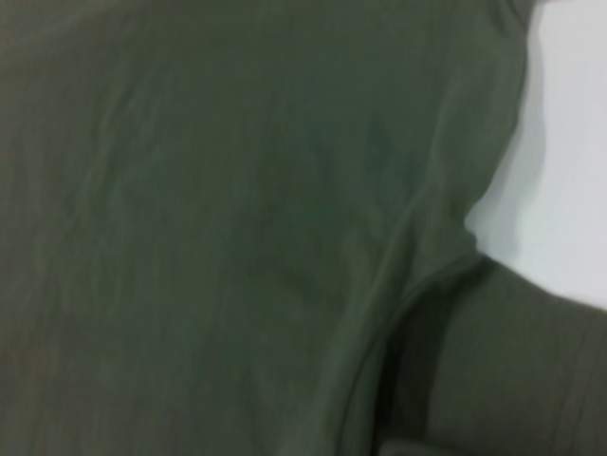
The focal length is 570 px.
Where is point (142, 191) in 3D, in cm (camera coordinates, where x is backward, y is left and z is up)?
(-33.2, 9.6, 2.2)

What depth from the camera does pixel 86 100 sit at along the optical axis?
392 millimetres

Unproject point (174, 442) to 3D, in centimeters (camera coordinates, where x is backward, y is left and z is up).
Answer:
(-25.3, 5.9, -9.3)

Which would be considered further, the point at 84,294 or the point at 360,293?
the point at 84,294

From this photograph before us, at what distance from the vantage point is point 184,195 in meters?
0.319

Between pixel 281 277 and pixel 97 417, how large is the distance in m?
0.109

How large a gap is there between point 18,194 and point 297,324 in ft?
0.733

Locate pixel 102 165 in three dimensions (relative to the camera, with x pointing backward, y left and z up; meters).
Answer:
(-0.355, 0.127, 0.039)

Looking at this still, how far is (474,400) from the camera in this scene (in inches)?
8.64

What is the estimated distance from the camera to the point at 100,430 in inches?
10.62

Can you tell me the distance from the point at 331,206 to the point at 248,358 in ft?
0.268

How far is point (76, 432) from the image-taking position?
274mm

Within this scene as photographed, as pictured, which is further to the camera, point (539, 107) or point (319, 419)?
point (539, 107)

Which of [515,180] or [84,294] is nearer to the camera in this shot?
[515,180]

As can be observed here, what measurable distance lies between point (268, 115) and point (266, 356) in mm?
138

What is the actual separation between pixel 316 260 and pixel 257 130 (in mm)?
94

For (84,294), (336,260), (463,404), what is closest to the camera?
(463,404)

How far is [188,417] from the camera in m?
0.256

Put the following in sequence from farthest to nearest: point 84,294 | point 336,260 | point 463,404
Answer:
point 84,294, point 336,260, point 463,404

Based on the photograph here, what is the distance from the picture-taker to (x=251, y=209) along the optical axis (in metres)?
0.297

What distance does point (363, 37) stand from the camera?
1.068 ft

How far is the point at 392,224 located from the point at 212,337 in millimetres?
99

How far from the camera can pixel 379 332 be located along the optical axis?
0.788 ft
